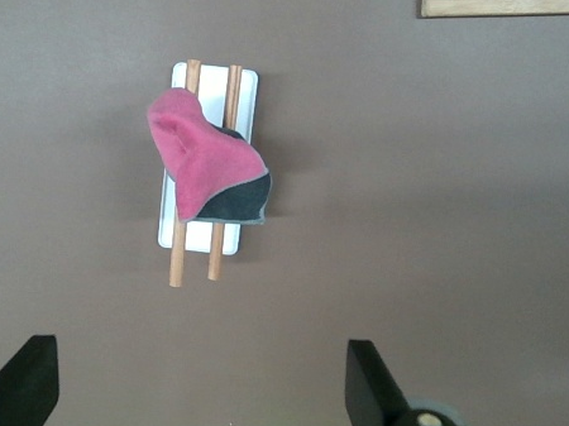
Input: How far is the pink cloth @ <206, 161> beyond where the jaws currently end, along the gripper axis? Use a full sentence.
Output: Counting only the direction the gripper points, the pink cloth @ <206, 161> is ahead of the jaw tips by 313 millimetres.
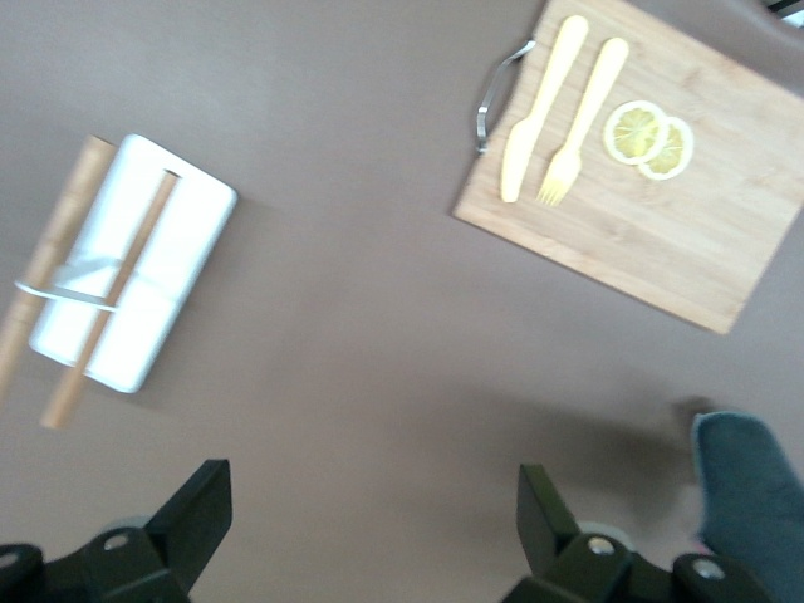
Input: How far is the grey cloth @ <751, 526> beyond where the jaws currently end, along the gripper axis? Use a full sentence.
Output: Counting only the direction the gripper points, the grey cloth @ <751, 526> is ahead of the jaw tips by 236 millimetres.
